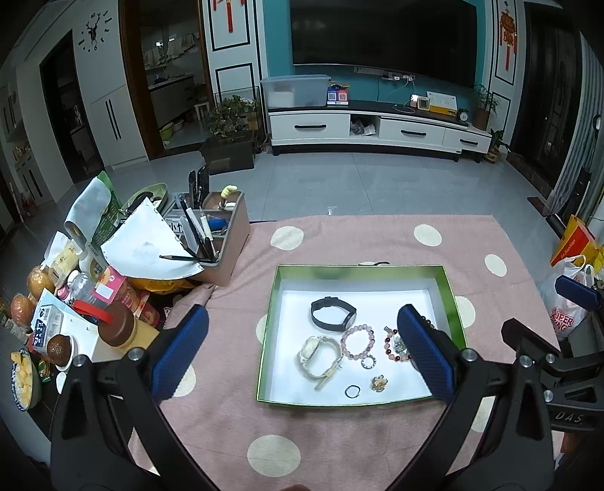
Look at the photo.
Q: Is pixel (431, 101) at a shallower depth than pixel (162, 302)? Answer yes or no.
A: No.
Q: Distance of the gold brooch at (378, 382) from the lens?
A: Around 0.27 m.
Q: depth from camera for the black watch at (332, 313)
A: Around 0.37 m.
Q: Find the distance between pixel (396, 109) and the camera.
A: Around 1.55 m.
Q: how far past pixel (353, 53) is pixel (184, 77), depth-wise
A: Around 1.16 m.
Q: What's the 3D distance the gold brooch at (378, 382) to the black watch at (332, 313)?
A: Around 0.14 m.
